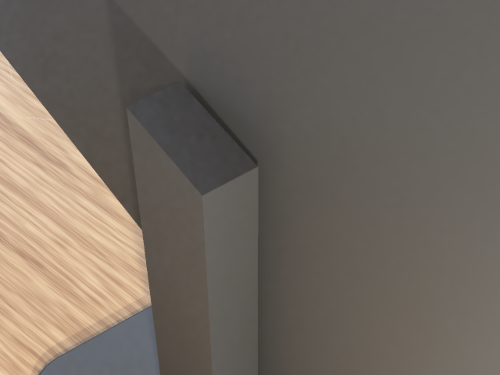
**What's the straight distance from the surface at (246, 217) over to the surface at (236, 341)?**
Roughly 8.5 cm

**By how much does the camera's distance to the surface at (236, 341) exceed its distance to the surface at (262, 90)?**
Roughly 11.1 cm

**What depth would a depth sensor at the camera report for the surface at (90, 151)?**
Roughly 62.2 cm

**How far does the camera sit from the surface at (76, 347)?**
Roughly 69.1 cm

**If you measured from the camera, how much farther would the surface at (58, 112) be than the surface at (246, 217)?**
Roughly 20.1 cm

**What distance separates the surface at (149, 369) from the camera?**
Roughly 67.9 cm

**I'd like to know the distance between the surface at (58, 112) and the surface at (76, 347).**
Roughly 14.8 cm

